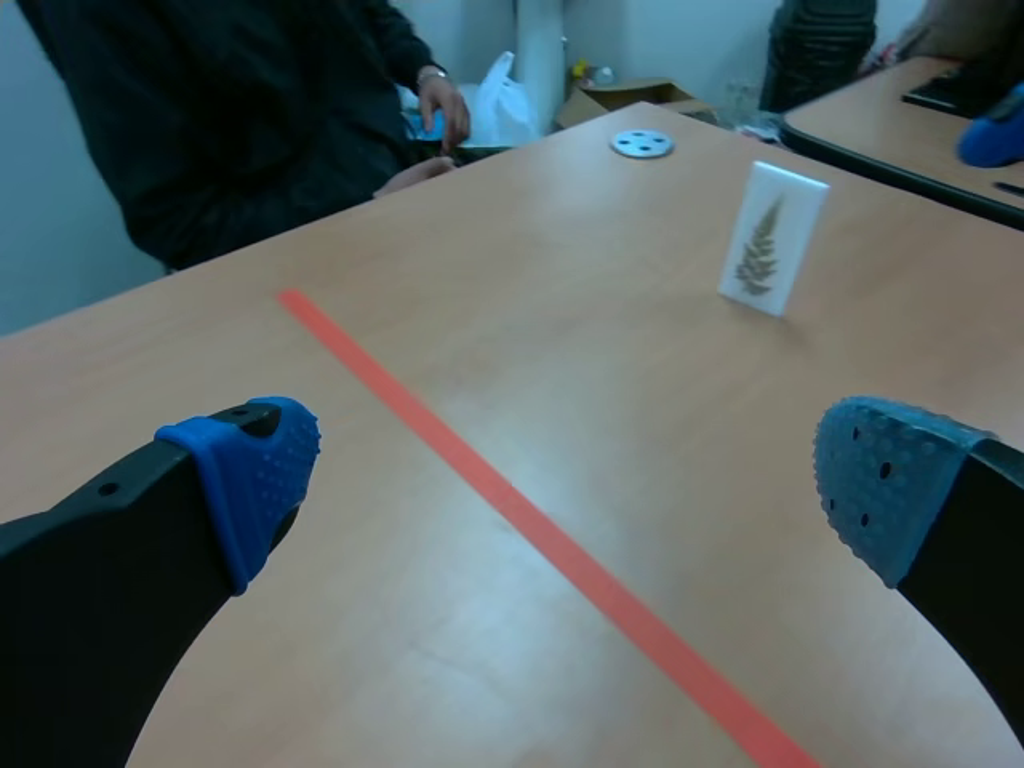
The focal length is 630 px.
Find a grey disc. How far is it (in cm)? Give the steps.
Position in the image: (645, 144)
Edges: (612, 144), (672, 144)
Size in the image = 672 - 612 = 60 px
Actual size ≈ 7.2 cm
Depth = focal length × actual size / size in the image = 630 × 7.2 / 60 = 75.6 cm
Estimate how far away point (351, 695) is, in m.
0.304
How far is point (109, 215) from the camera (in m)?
0.920
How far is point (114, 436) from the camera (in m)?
0.426
